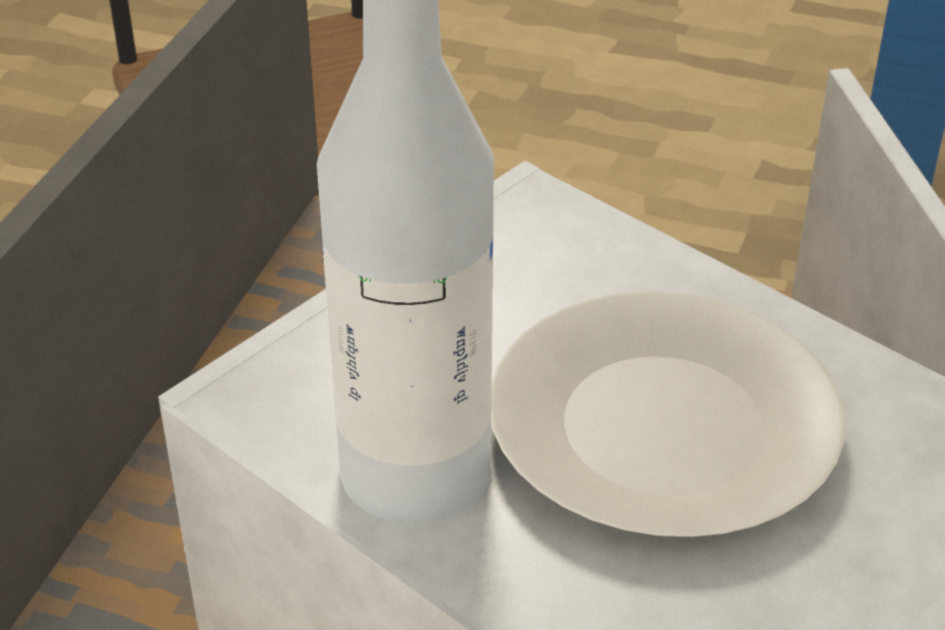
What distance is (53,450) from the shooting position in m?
1.103

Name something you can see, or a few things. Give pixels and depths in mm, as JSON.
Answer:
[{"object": "plate", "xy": [666, 413], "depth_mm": 836}]

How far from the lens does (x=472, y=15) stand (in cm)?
352.4

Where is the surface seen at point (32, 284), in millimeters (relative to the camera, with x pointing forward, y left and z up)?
(1031, 281, 19)

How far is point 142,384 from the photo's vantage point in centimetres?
121.5

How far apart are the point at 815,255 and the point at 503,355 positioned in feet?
1.317

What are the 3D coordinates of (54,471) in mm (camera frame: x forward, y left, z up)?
(1111, 288, -107)

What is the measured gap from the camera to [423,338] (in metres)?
0.707

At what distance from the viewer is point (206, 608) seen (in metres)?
0.940

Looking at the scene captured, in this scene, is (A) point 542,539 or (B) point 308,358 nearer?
(A) point 542,539

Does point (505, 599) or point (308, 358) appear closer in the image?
point (505, 599)

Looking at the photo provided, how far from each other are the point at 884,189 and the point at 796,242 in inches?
74.68

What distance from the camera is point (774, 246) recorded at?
2.895 m

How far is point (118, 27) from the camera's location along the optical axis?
245.2 cm

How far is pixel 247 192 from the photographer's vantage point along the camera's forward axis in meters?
1.330

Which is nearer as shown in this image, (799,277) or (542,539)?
(542,539)

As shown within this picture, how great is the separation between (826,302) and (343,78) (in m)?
1.424

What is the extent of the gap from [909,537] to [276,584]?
1.069ft
